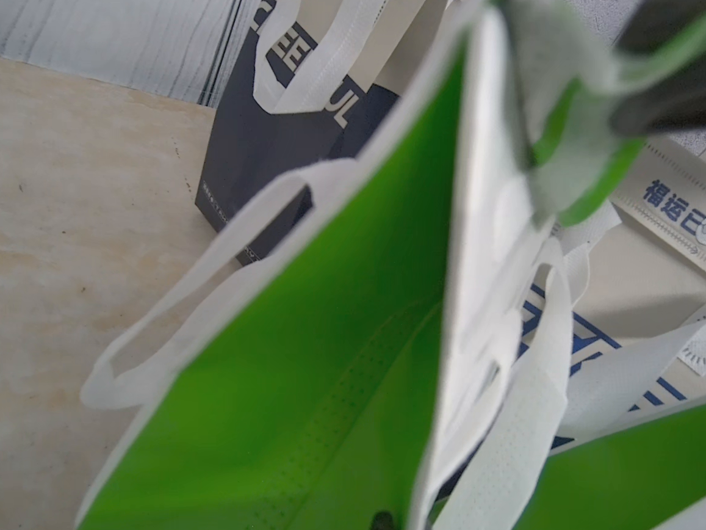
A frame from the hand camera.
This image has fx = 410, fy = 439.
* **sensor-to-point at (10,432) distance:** 22.4 cm
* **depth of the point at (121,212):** 34.8 cm
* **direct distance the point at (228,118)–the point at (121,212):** 11.5 cm
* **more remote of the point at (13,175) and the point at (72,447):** The point at (13,175)
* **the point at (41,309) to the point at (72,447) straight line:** 8.8 cm
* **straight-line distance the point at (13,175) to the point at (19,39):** 17.2 cm
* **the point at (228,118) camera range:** 32.1 cm
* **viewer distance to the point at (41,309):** 27.1 cm
